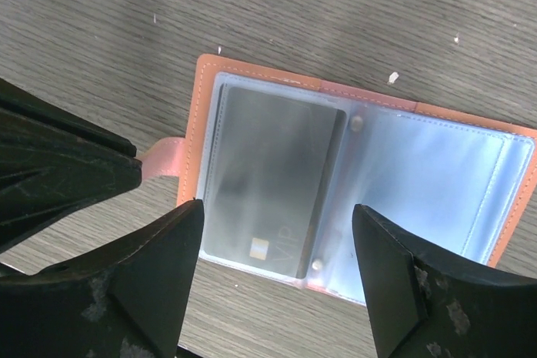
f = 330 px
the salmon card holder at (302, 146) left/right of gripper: right
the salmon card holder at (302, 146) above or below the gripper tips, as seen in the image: above
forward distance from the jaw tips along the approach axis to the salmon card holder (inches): 1.1
